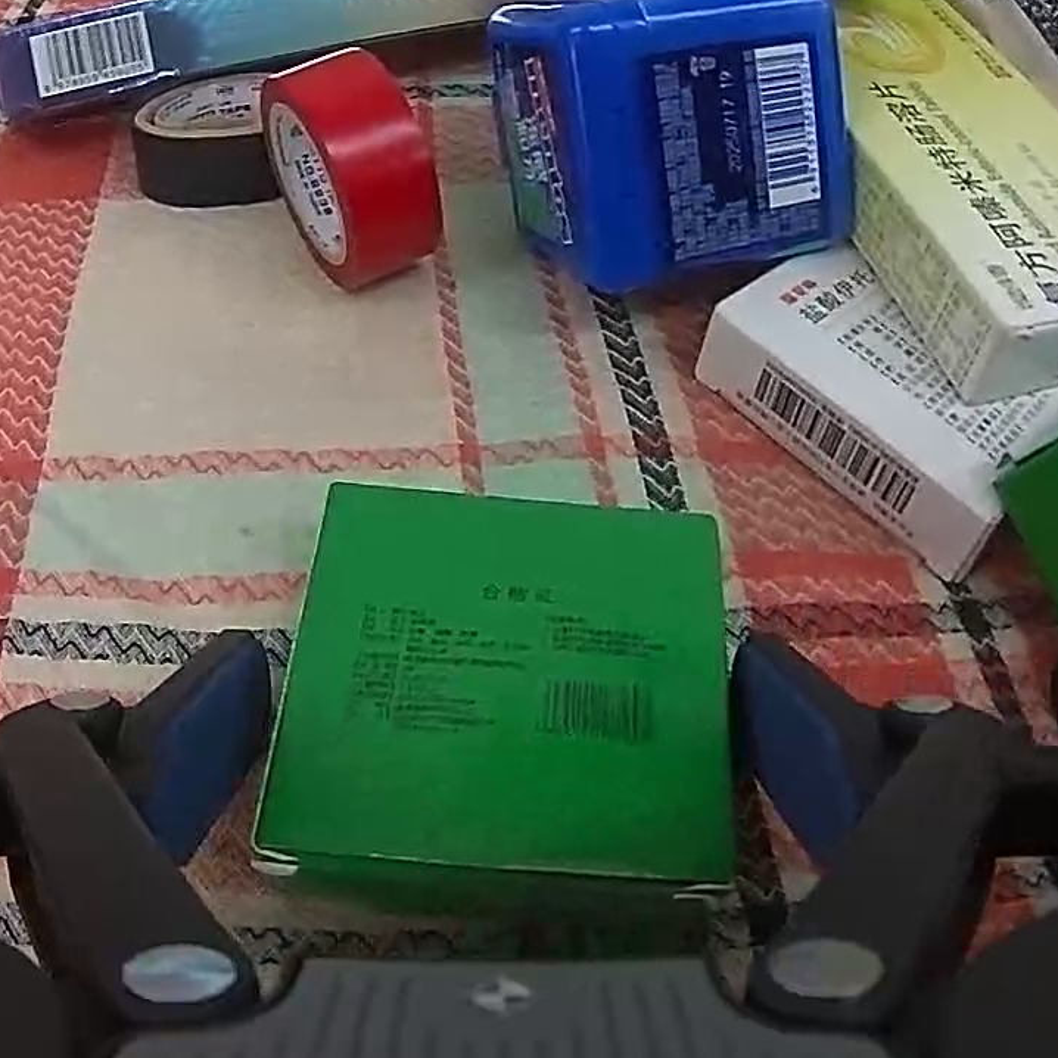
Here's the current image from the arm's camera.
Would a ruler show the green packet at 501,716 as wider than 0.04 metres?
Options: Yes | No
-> Yes
